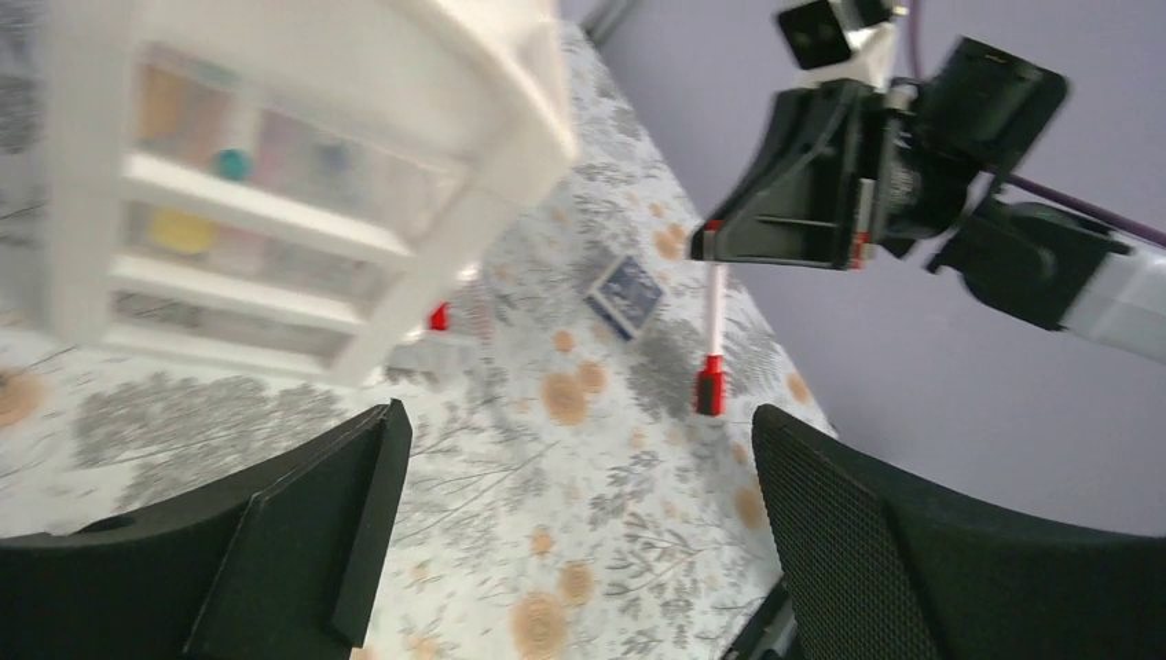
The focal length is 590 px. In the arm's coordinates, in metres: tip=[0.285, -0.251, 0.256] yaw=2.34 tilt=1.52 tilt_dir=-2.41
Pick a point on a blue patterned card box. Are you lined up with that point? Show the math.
Blue patterned card box: at (624, 294)
Spot straight below the gripper: (303, 594)
Gap right in the picture ≈ 0.213 m
Gap up in the picture ≈ 0.295 m
Picture right, in the arm's axes = (cos(yaw), sin(yaw)) = (cos(2.34), sin(2.34)) = (-0.696, 0.718)
Picture up, in the arm's axes = (-sin(yaw), cos(yaw)) = (-0.718, -0.696)
Move = gap right × picture right + gap up × picture up = 0.213 × (-0.696, 0.718) + 0.295 × (-0.718, -0.696) = (-0.360, -0.052) m
New position = tip + move = (0.285, -0.251) + (-0.360, -0.052) = (-0.075, -0.303) m
Distance to move = √((-0.360)² + (-0.052)²) = 0.364 m
Lined up (within 0.02 m)? 0.364 ≥ 0.02, so no
